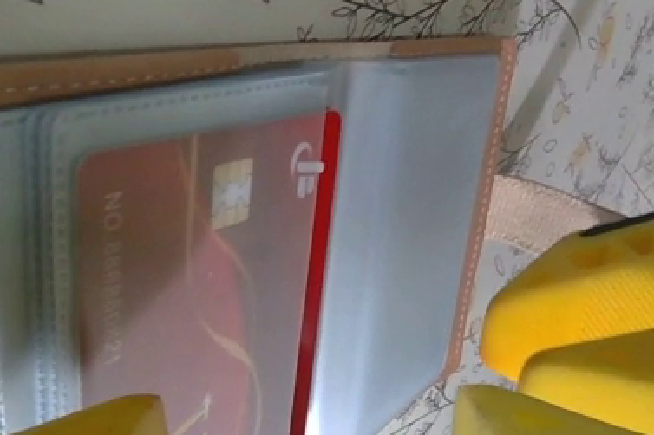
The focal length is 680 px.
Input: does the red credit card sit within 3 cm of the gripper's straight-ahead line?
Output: yes
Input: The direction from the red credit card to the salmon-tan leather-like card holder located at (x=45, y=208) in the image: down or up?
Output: up
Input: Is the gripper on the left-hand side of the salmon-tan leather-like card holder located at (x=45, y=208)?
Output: no
